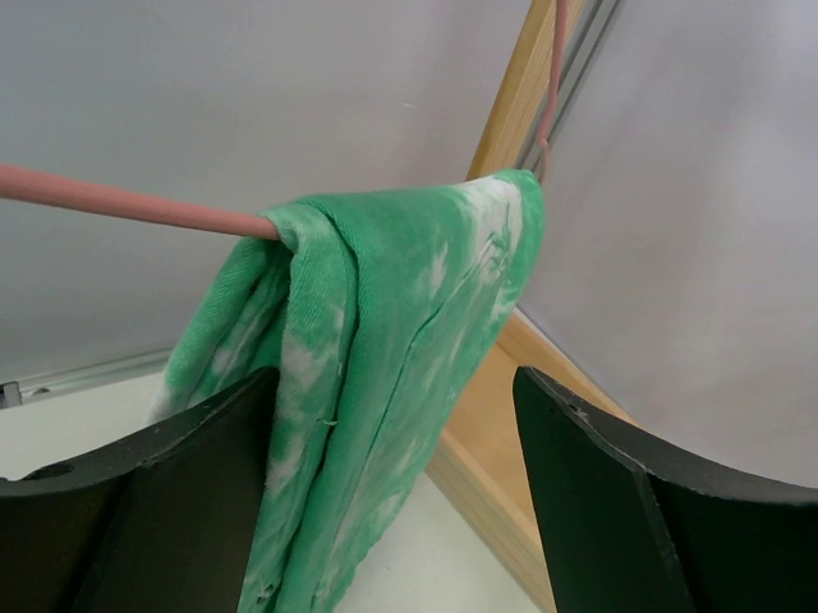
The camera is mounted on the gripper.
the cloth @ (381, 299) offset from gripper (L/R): left by 0.4 cm
